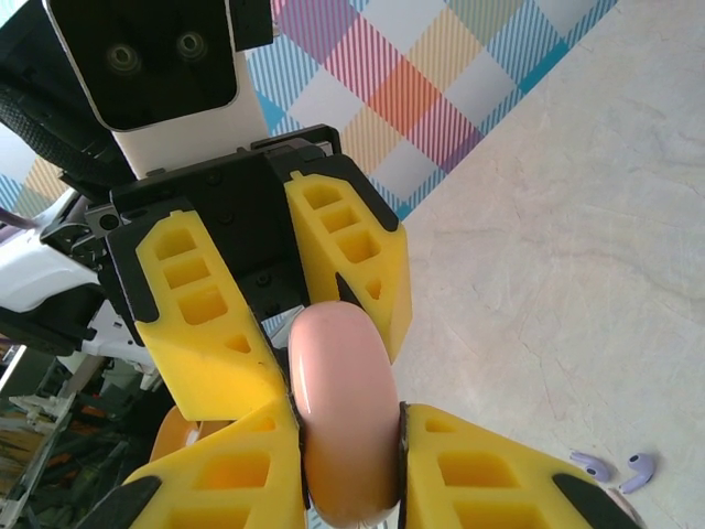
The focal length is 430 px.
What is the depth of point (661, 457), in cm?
30.5
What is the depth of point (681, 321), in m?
0.34
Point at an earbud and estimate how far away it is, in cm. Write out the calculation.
Pixel: (642, 463)
Opposite edges: (633, 492), (646, 454)
Size in the image = √((646 − 633)² + (492 − 454)²) = 40 px
Actual size ≈ 2.9 cm
Depth = focal length × actual size / size in the image = 430 × 2.9 / 40 = 31.2 cm
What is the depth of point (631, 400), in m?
0.34
